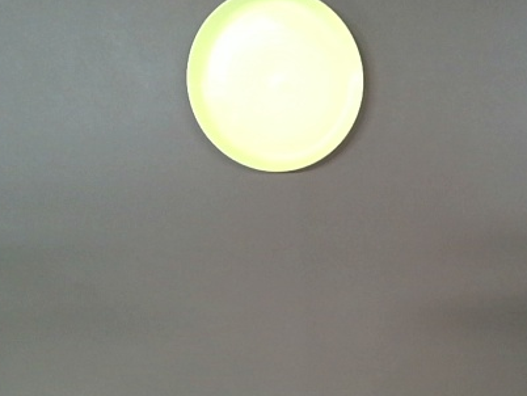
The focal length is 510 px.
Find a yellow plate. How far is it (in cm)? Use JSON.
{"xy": [275, 80], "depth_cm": 53.7}
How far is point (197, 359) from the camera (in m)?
0.626
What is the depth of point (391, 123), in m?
0.549
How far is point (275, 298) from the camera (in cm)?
60.3
